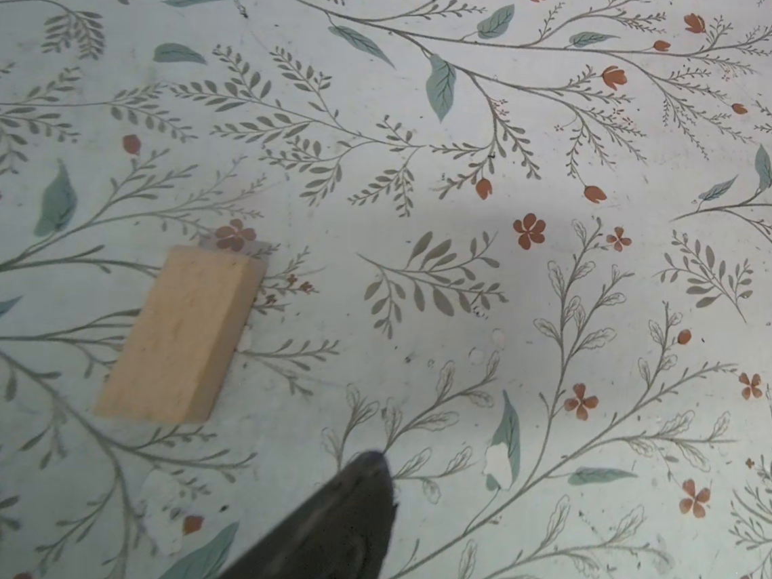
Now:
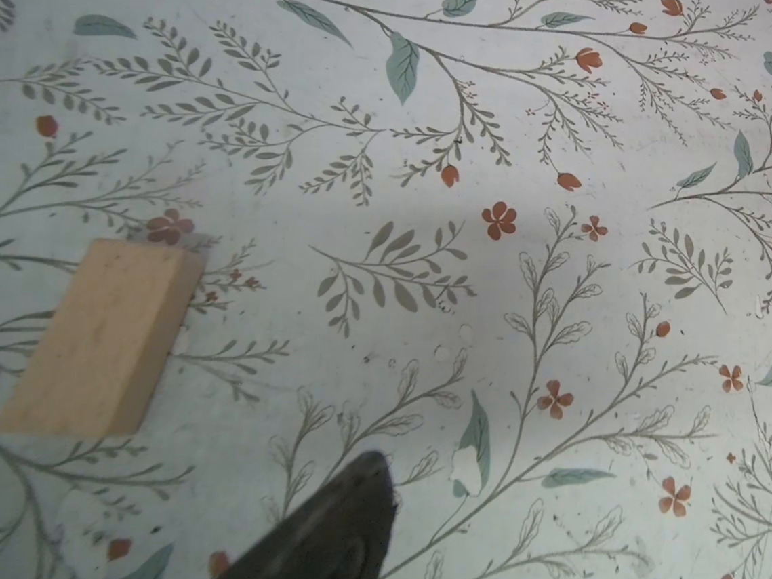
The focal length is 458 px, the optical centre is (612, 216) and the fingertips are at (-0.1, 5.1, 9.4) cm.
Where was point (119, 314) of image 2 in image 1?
[194, 314]
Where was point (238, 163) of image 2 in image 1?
[294, 177]
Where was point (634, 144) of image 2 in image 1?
[657, 158]
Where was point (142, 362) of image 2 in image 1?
[213, 357]
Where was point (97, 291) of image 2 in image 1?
[175, 293]
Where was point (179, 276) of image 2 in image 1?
[245, 280]
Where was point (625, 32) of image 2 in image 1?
[649, 50]
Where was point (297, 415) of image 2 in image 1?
[346, 410]
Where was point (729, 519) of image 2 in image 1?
[747, 522]
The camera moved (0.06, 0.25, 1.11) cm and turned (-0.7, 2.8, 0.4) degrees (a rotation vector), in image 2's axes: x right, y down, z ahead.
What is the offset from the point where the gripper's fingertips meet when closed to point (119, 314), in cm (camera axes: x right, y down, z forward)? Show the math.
Same point in image 1: (194, 314)
Lens distortion: small
Without the rotation = (194, 314) rotated by (0.7, -2.8, -0.4) degrees = (153, 316)
Shift in x = 153 - 119 = 34 px
Pixels from centre = 153 - 612 = -459 px
Depth = (focal length × move right - pixels from centre × move ahead) / shift = (458 × 0.06 - (-459) × 1.11) / 34 = (27.48 - (-509.49)) / 34 = 536.97 / 34 = 15.8 cm
Right of the camera ≈ -17.0 cm
Down from the camera ≈ 3.2 cm
From the fingertips = (right, down, depth) - fingertips = (-17.0, 3.2, 15.8) - (-0.1, 5.1, 9.4) = (-16.9, -1.9, 6.4) cm
Between the fingers? no
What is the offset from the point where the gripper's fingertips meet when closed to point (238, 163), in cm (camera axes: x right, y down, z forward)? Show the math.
Same point in image 1: (294, 177)
Lens distortion: small
Without the rotation = (294, 177) rotated by (0.7, -2.8, -0.4) degrees = (259, 172)
Shift in x = 259 - 238 = 21 px
Pixels from centre = 259 - 612 = -353 px
Depth = (focal length × move right - pixels from centre × move ahead) / shift = (458 × 0.06 - (-353) × 1.11) / 21 = (27.48 - (-391.83)) / 21 = 419.31 / 21 = 20.0 cm
Right of the camera = (x - centre x) × depth / focal length = (238 - 612) × 20.0 / 458 = -16.3 cm
Down from the camera = (y - centre y) × depth / focal length = (163 - 216) × 20.0 / 458 = -2.3 cm
From the fingertips = (right, down, depth) - fingertips = (-16.3, -2.3, 20.0) - (-0.1, 5.1, 9.4) = (-16.2, -7.4, 10.6) cm
Between the fingers? no
